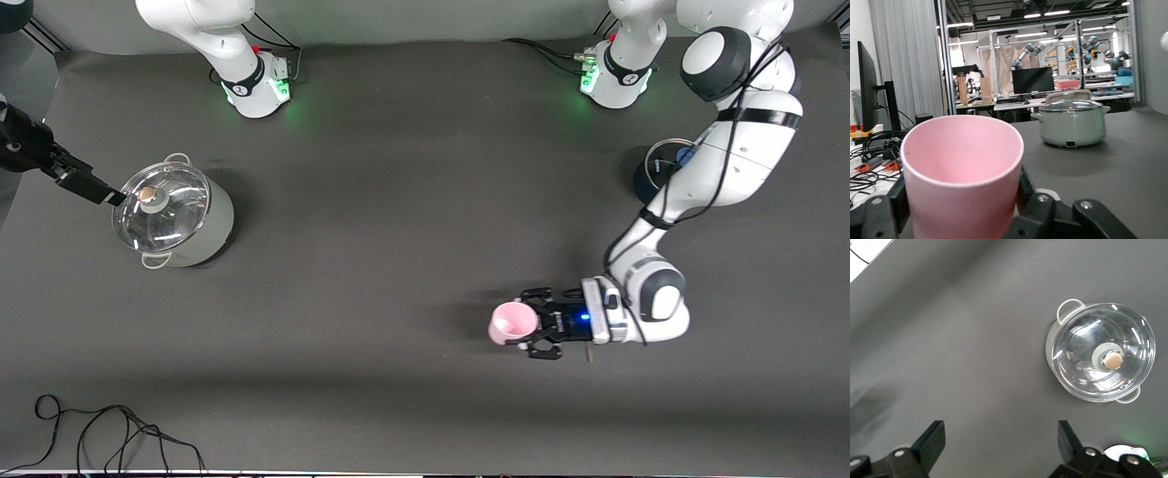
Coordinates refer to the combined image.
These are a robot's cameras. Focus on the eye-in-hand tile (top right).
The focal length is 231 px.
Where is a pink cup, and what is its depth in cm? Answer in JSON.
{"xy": [961, 173], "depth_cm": 15.9}
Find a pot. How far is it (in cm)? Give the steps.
Location: (1071, 123)
Opposite edges: (1031, 115), (1105, 124)
Apparent size = √((1105 − 1031)² + (124 − 115)²) = 75 px
Actual size ≈ 26.9 cm
Depth = focal length × actual size / apparent size = 231 × 26.9 / 75 = 82.9 cm
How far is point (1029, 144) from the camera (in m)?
0.950
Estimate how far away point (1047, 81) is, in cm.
302.4
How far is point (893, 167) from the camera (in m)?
0.821
